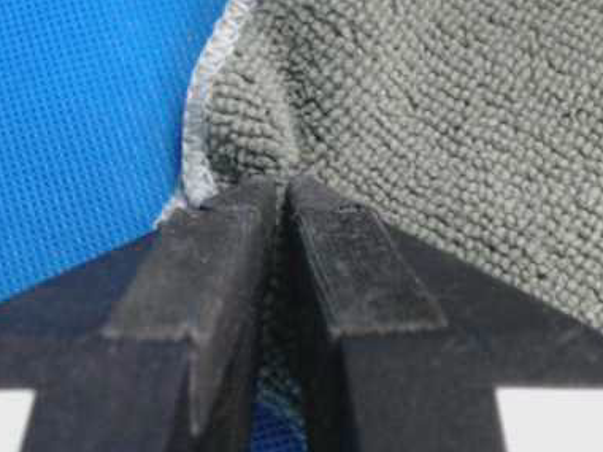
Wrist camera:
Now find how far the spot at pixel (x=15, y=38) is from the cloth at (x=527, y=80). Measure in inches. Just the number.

3.3

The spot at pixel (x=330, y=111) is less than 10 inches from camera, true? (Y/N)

Y

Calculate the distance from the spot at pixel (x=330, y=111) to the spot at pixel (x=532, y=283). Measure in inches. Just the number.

1.7

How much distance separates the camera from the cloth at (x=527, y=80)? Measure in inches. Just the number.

6.7

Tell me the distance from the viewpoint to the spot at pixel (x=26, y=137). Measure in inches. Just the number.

6.1

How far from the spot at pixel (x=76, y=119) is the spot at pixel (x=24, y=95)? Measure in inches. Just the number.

0.4

